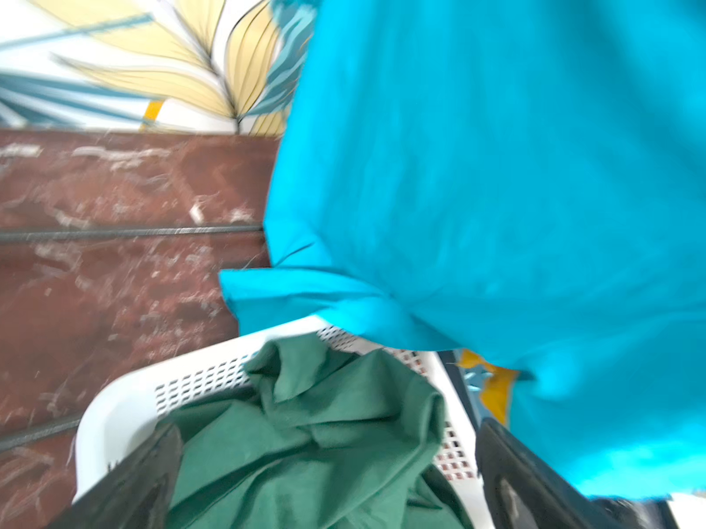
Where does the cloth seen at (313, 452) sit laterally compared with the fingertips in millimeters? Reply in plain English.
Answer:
Roughly 14 mm to the left for the cloth seen at (313, 452).
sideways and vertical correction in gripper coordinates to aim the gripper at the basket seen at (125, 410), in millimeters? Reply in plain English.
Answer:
The in-plane displacement from the gripper axis to the basket seen at (125, 410) amounts to 158 mm to the left and 110 mm down.
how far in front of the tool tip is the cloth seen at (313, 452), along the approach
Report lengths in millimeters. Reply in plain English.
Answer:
About 105 mm.
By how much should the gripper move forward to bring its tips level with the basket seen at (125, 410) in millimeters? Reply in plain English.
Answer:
Looks like 94 mm.
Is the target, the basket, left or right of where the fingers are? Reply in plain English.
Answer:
Left, judging by the image.
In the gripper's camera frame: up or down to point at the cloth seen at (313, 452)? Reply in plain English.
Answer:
Down in the wrist-cam view.
